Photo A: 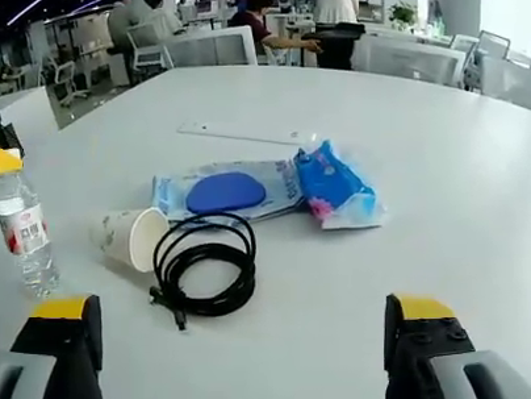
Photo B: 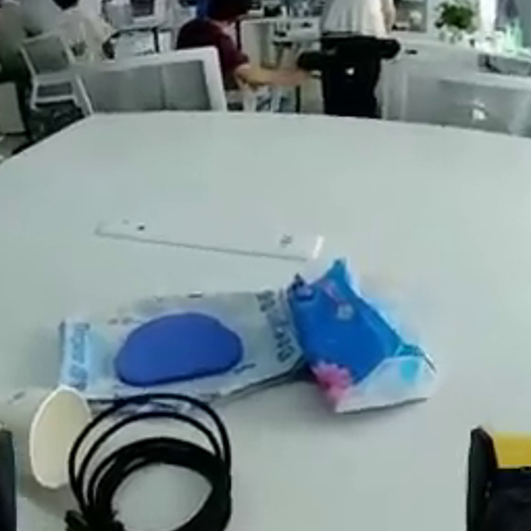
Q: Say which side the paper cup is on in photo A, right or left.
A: left
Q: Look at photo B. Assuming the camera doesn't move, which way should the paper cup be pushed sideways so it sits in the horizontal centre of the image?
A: right
